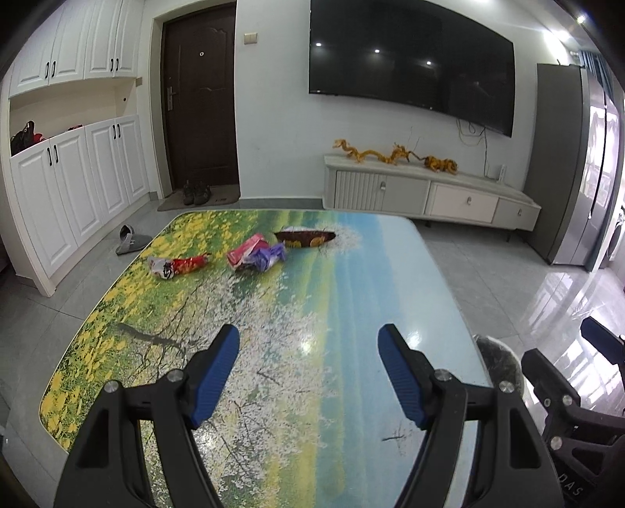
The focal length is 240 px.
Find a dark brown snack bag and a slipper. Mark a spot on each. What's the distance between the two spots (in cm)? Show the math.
Dark brown snack bag: pixel (304, 238), depth: about 41.8 cm
Slipper: pixel (131, 240), depth: about 124.1 cm
Offset across the image: about 115.6 cm
Depth offset = 124.1 - 41.8 = 82.3 cm
Distance = sqrt(offset across the image^2 + depth offset^2) = sqrt(115.6^2 + 82.3^2) = 141.9 cm
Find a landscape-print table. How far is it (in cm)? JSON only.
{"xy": [351, 297], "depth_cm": 33.0}
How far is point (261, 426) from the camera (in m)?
0.183
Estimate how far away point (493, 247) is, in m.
1.388
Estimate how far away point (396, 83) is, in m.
1.103
